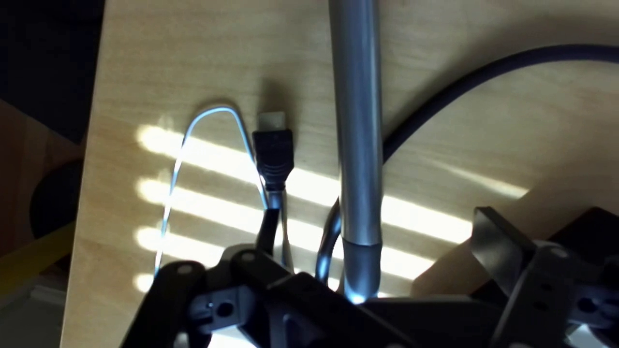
the table seen at x=232, y=43 vs the spot at pixel x=293, y=253 nearer: table seen at x=232, y=43
the spot at pixel x=530, y=313 range from camera (centimeters): 8.1
camera depth of the spot at pixel x=229, y=143 (centimeters): 18.7
farthest of the spot at pixel x=289, y=290 and the spot at pixel x=556, y=179: spot at pixel x=556, y=179
the spot at pixel x=489, y=257 z distance from camera (centimeters): 14.5
measured depth of the spot at pixel x=606, y=156 (centimeters): 18.8
the table seen at x=232, y=43–the spot at pixel x=606, y=156 distance (centimeters): 20.3
